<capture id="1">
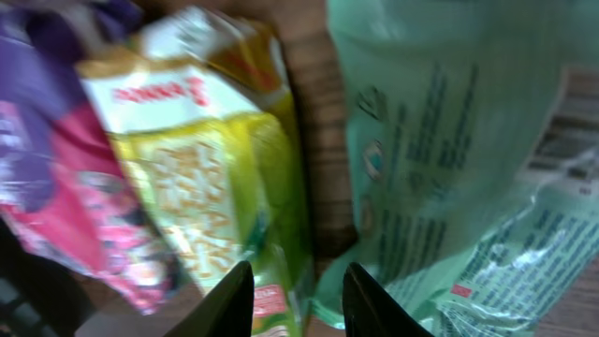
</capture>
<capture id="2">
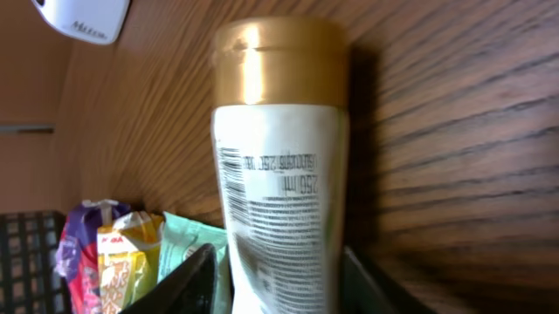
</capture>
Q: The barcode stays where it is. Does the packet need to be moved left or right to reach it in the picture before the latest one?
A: right
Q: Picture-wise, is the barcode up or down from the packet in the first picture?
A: down
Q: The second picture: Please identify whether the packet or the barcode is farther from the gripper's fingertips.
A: packet
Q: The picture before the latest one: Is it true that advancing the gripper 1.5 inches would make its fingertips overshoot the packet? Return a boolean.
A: True
